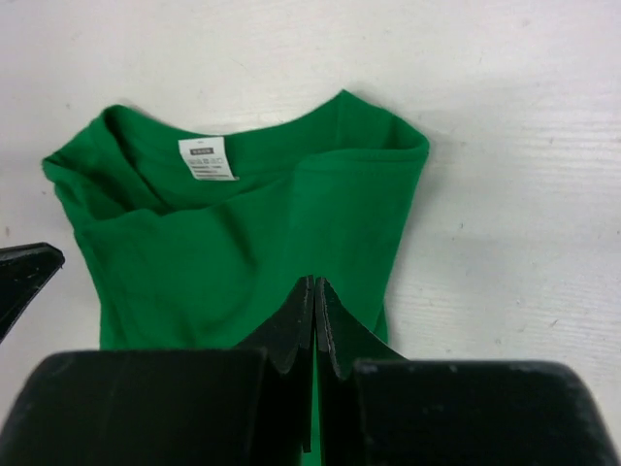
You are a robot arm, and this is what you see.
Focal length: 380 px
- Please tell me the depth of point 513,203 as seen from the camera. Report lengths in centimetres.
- around 18.8 centimetres
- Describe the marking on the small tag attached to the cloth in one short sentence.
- The white tag has several lines of small dark print.
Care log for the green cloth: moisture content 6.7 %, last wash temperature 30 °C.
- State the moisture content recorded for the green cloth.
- 6.7 %
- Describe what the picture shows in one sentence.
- A green piece of fabric, seemingly a garment, with a white label inside its opening lies on a pale, speckled surface, with dark gripper parts in the foreground.
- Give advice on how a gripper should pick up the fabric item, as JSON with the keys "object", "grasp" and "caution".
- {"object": "green fabric item", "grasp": "pinch a raised fold or the edge of the opening", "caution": "avoid pulling on the label, and lift slowly because the cloth is limp"}
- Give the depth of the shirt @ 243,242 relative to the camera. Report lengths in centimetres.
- around 23.1 centimetres
